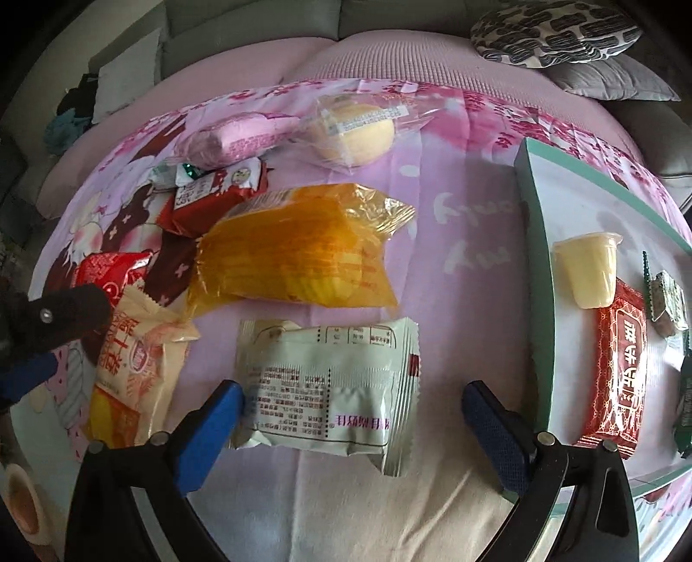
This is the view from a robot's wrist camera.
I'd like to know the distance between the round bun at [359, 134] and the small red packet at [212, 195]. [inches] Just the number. 3.9
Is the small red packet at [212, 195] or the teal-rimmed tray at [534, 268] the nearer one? teal-rimmed tray
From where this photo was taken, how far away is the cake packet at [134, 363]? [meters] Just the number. 0.098
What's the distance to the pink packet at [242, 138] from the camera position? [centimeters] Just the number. 13.6
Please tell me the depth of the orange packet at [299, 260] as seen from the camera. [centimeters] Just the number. 9.9
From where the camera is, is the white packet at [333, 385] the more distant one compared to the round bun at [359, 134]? nope
